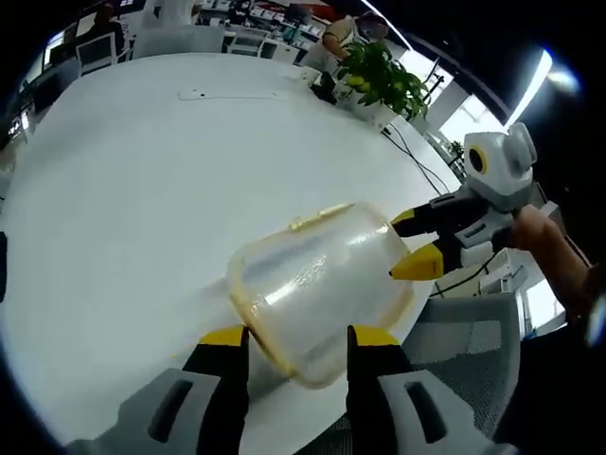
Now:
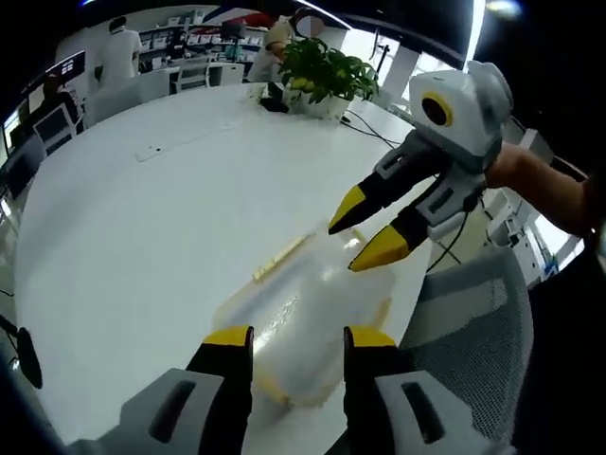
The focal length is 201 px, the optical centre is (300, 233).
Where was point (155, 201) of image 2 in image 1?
[186, 140]
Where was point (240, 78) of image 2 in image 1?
[292, 61]
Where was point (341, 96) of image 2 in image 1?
[390, 107]
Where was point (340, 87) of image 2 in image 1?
[392, 98]
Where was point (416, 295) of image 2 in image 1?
[417, 313]
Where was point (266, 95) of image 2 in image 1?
[318, 82]
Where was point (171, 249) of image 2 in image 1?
[191, 191]
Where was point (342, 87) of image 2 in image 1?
[394, 99]
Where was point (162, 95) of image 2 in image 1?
[214, 51]
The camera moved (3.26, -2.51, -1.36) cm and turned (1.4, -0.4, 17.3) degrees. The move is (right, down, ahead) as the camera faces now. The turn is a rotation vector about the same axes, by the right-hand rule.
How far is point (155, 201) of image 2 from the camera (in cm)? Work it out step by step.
Match in image 1: (186, 140)
Lens distortion: too large to triangulate
Depth by eye: about 26.1 cm
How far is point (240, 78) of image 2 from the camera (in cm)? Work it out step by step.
Match in image 1: (292, 61)
Lens distortion: too large to triangulate
Depth by eye: about 235.9 cm
